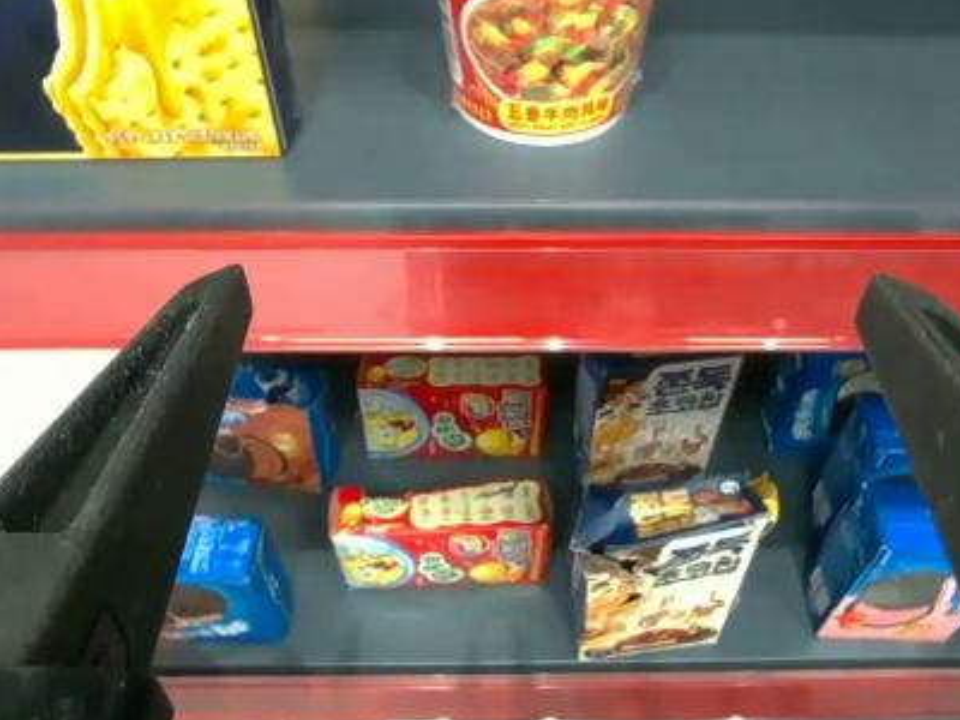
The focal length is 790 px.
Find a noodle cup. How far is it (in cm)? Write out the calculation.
Position in the image: (546, 20)
Edge pixels: (447, 21), (649, 21)
Span in the image = 649 - 447 = 202 px
True span ≈ 6.8 cm
Distance from the camera = focal length · true span / span in the image = 790 · 6.8 / 202 = 26.6 cm
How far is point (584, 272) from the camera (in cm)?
25.4
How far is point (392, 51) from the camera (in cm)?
32.8
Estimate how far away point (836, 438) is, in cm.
64.4
